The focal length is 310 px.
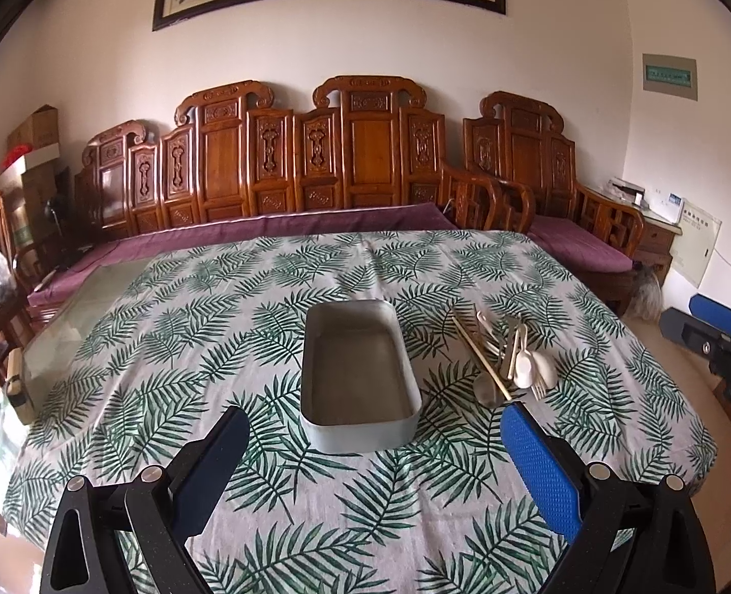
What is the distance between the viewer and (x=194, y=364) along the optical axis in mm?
404

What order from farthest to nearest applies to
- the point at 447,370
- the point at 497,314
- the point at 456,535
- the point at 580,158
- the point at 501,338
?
the point at 580,158
the point at 497,314
the point at 501,338
the point at 447,370
the point at 456,535

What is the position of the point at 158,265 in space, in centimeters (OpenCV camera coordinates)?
(-54.9, -9.2, 70.0)

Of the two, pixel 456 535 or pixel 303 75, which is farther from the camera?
pixel 303 75

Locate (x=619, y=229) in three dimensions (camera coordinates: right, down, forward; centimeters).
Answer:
(120.1, -35.2, 110.0)

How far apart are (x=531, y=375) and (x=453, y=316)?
0.178 metres

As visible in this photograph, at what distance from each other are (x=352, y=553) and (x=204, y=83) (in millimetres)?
1760

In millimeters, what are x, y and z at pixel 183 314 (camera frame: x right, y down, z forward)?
(-339, 27, 513)

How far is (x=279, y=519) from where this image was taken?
0.231 m

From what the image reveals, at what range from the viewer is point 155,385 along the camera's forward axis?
36.5 centimetres

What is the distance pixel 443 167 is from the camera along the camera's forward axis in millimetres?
1329

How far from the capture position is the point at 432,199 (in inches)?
55.88

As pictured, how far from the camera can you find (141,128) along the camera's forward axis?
113.2cm

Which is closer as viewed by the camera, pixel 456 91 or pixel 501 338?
pixel 501 338

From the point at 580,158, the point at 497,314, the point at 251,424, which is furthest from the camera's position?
the point at 580,158

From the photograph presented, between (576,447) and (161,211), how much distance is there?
1.755 metres

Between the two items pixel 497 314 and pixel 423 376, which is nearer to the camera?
pixel 423 376

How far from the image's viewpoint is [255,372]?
0.397m

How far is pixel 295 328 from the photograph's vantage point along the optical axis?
47.7 centimetres

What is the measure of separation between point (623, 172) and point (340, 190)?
1.875 metres

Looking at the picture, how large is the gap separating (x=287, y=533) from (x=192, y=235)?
50.53 inches

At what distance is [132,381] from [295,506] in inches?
12.68

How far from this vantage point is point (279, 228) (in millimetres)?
1174
